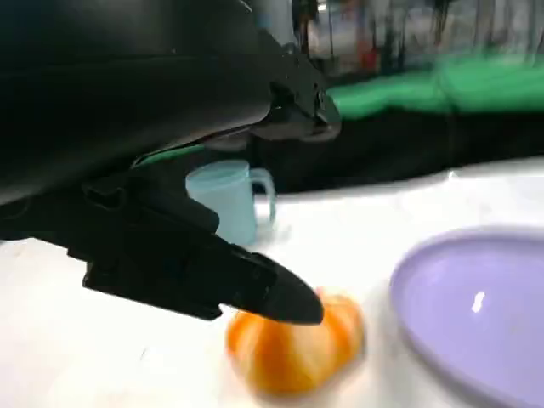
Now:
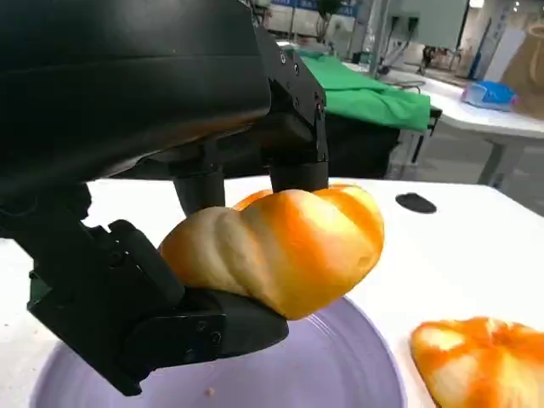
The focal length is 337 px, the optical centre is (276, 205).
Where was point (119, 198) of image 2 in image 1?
[332, 217]
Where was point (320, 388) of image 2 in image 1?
out of view
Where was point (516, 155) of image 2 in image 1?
out of view
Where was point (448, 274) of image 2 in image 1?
out of view
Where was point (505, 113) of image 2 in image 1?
out of view
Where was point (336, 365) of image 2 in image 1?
out of view
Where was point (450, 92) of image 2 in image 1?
out of view
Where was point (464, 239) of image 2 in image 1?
out of view
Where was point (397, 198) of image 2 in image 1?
out of view
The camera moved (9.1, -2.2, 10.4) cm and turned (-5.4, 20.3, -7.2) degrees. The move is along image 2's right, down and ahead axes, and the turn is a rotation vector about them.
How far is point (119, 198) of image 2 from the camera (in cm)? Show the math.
Same point in image 1: (332, 217)
Lens distortion: small
Without the rotation = (332, 217) rotated by (5.4, -20.3, 7.2) degrees = (212, 184)
Shift in x = 212 - 119 = 93 px
Pixels from centre = 212 - 276 = -64 px
Depth = (focal length * move right - pixels from centre * move ahead) / shift = (337 * 9.1 - (-64) * 10.4) / 93 = (3066.7 - (-665.6)) / 93 = 3732.3 / 93 = 40.1 cm
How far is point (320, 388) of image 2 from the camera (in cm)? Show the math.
Same point in image 1: out of view, so can't triangulate
Depth: about 20.6 cm
